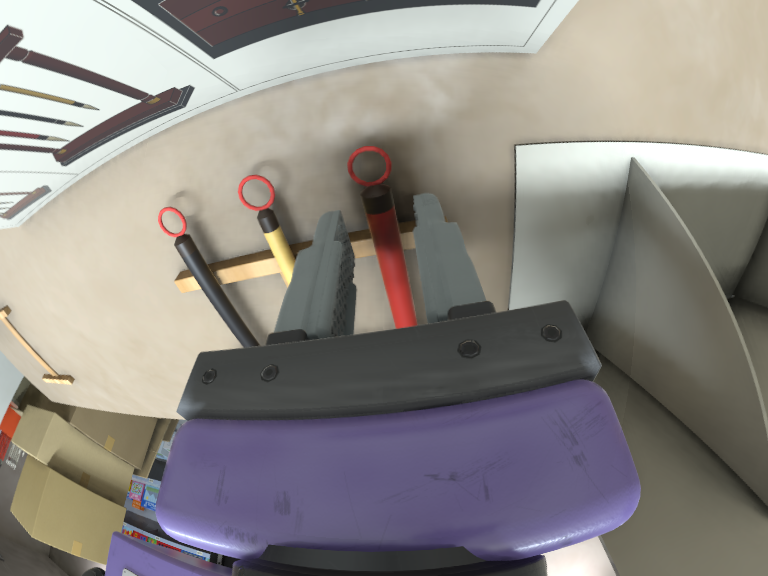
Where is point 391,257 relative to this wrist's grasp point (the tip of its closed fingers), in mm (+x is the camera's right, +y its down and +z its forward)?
(5, 13, 17)

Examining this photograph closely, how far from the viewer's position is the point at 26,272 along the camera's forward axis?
0.194 meters

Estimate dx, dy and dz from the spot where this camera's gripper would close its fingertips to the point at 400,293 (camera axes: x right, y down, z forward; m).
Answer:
(0.010, 0.032, 0.034)

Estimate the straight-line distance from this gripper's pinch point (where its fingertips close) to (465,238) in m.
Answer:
0.065

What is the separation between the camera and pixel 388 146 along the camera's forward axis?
0.505 feet

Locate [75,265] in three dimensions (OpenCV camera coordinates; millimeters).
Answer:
(-279, -20, 194)

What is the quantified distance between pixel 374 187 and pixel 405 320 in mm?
88

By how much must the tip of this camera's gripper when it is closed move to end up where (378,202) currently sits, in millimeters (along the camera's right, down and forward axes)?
(-2, -11, -4)

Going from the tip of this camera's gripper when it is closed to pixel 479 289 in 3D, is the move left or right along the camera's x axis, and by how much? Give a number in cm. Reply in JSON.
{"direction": "right", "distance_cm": 2.7}

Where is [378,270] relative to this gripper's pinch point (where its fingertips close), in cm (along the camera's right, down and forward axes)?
(-0.3, 1.7, 5.7)

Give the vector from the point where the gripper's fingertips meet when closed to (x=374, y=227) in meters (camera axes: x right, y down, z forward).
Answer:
(-0.004, -0.001, 0.006)

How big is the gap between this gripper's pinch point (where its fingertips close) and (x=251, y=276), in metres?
0.097

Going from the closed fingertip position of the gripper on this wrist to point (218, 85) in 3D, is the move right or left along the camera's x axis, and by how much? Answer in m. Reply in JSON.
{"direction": "left", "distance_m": 0.072}

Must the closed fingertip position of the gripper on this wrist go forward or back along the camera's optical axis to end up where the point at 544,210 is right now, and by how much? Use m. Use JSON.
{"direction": "forward", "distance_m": 0.023}

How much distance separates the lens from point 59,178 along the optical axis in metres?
0.123

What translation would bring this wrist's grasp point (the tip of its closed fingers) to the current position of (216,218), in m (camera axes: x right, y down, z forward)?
(-0.103, -0.014, 0.027)

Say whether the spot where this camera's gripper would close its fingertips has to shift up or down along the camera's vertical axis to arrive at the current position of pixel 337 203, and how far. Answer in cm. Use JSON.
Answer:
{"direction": "up", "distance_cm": 1.9}

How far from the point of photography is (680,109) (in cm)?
12.0
